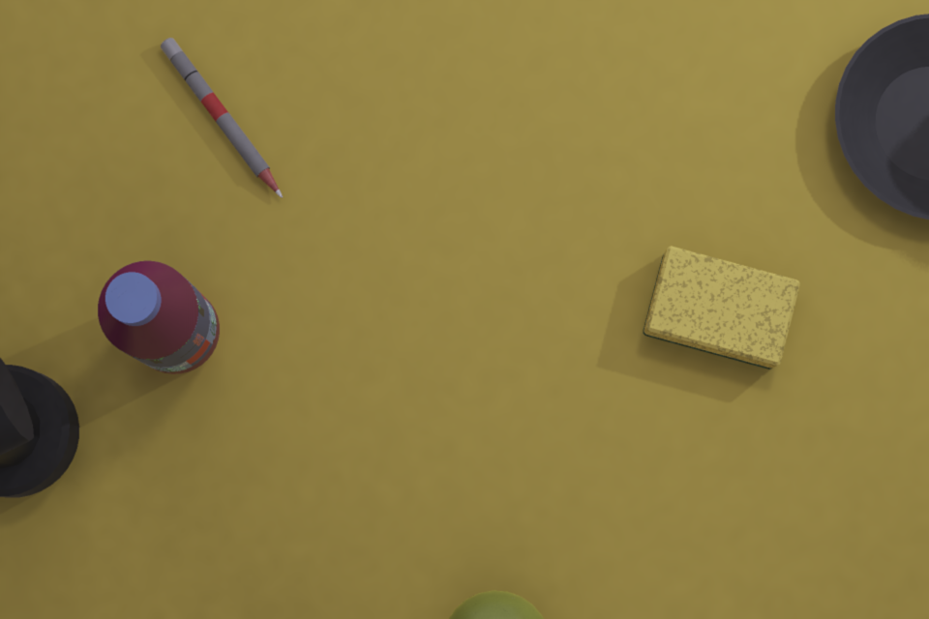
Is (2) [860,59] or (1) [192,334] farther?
(2) [860,59]

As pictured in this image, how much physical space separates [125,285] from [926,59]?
561 millimetres

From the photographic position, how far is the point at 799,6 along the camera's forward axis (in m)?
1.10

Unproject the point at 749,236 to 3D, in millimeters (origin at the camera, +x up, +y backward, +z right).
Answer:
(49, -1076, 193)

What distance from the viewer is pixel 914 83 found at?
108.8 cm

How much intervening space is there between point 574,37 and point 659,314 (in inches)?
8.11

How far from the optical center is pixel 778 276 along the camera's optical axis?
104.6 centimetres

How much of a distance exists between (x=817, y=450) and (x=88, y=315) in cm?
49.5

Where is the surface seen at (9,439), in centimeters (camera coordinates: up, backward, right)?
(-7.4, -90.7, -26.0)

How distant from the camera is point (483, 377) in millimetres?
1063

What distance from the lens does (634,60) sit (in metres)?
1.09

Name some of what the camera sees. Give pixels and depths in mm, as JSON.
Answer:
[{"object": "sponge", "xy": [721, 308], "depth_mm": 1042}]

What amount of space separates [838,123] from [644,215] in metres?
0.14

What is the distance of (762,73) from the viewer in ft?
3.59

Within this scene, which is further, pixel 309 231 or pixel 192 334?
pixel 309 231

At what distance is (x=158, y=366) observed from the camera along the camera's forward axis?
1.01 m

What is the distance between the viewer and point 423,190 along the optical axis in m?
1.08
